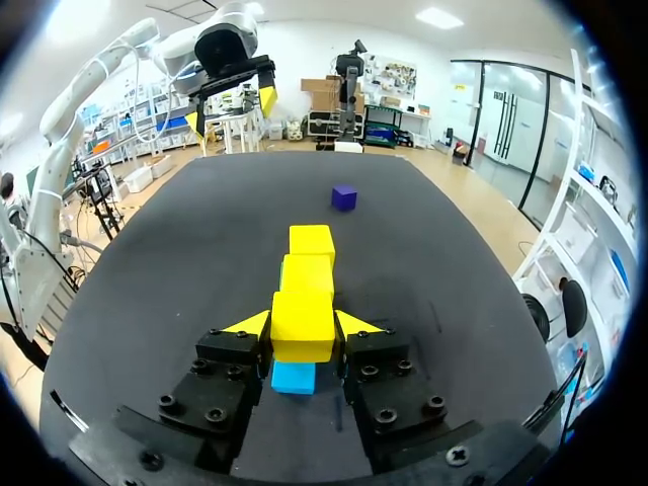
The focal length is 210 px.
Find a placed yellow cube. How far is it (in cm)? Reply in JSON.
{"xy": [305, 272], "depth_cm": 11.9}
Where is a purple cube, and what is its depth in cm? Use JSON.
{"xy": [345, 196], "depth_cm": 33.2}
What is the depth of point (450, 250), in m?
0.27
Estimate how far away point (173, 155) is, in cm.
324.1
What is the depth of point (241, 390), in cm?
5.2
